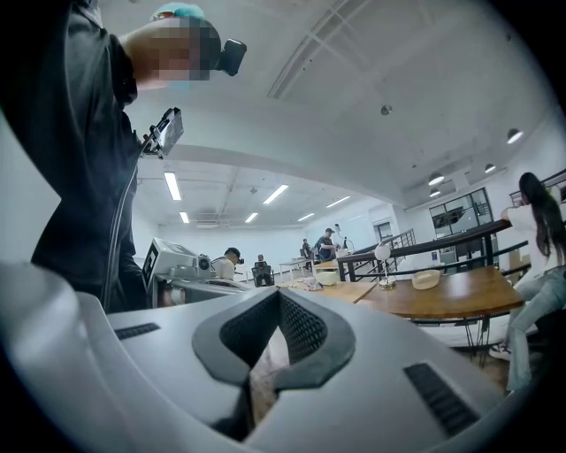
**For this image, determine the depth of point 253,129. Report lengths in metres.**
1.41

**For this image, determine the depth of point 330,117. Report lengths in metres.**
2.18

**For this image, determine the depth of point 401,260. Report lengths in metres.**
3.27

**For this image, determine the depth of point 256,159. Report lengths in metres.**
1.37

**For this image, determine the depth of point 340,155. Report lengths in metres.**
2.32

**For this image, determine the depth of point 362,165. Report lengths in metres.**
2.78

